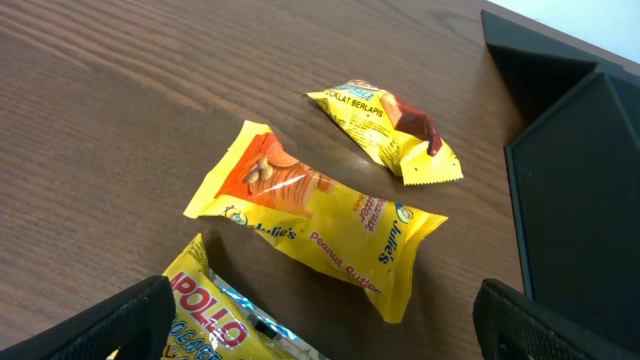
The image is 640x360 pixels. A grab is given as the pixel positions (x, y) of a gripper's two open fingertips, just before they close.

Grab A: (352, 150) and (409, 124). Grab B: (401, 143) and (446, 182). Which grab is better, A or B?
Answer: A

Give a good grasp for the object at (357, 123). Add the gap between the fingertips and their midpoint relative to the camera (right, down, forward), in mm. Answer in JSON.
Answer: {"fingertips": [[369, 169], [467, 188]], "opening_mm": 67, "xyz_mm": [60, -1, 199]}

